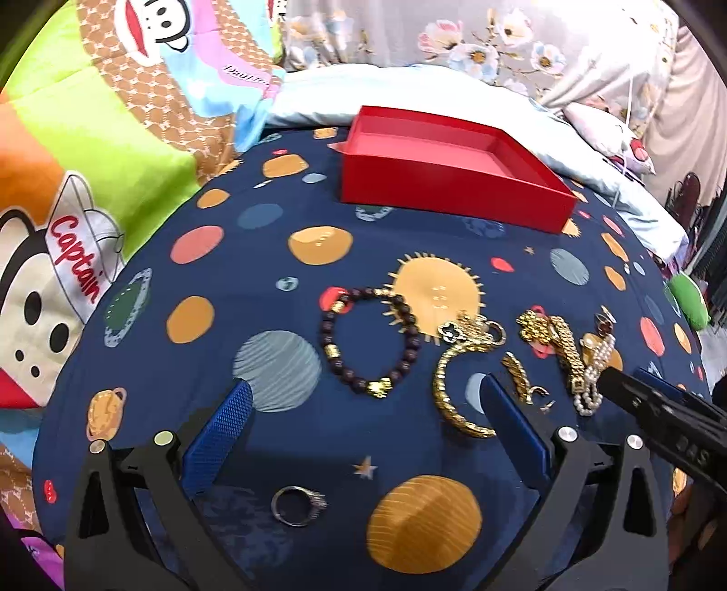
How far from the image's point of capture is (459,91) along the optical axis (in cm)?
76.3

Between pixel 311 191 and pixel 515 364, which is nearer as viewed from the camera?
pixel 515 364

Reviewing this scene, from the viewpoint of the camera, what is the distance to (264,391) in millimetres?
131

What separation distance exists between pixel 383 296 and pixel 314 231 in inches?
3.24

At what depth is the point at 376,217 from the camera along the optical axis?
0.771ft

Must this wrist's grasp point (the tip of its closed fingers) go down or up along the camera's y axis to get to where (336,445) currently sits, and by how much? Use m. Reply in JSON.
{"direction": "down", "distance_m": 0.036}

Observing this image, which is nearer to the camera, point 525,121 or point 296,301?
point 296,301

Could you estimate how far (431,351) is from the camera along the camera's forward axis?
15.5cm

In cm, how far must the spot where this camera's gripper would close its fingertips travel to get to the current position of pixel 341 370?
1.6

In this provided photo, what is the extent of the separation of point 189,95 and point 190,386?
17.61 inches

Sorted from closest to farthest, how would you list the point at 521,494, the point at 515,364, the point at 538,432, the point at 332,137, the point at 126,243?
1. the point at 538,432
2. the point at 521,494
3. the point at 515,364
4. the point at 126,243
5. the point at 332,137

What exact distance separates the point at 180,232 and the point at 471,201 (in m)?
0.271

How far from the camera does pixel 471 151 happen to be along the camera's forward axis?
0.385 meters

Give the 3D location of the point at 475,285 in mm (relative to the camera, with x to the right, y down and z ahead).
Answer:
(77, -7, 182)

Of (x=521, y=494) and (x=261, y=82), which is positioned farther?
(x=261, y=82)

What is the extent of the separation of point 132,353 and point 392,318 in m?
0.173

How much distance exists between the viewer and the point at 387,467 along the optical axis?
0.367ft

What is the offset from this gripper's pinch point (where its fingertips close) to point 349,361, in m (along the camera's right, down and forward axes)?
(-0.008, 0.001, 0.017)

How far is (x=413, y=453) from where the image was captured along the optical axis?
117 millimetres

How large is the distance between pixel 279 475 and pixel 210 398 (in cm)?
5.5

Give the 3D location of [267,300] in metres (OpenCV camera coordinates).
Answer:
(-0.060, 0.004, 0.168)

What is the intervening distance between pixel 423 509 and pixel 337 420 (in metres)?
0.061

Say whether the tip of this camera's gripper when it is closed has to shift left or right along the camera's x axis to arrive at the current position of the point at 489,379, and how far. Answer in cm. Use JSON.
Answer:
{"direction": "right", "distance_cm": 5.2}

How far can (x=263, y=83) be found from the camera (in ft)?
1.366

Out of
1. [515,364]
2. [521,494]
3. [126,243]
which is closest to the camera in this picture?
[521,494]

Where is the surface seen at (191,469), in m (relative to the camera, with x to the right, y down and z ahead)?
(-0.050, 0.050, 0.057)

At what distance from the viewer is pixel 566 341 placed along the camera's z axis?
154 mm
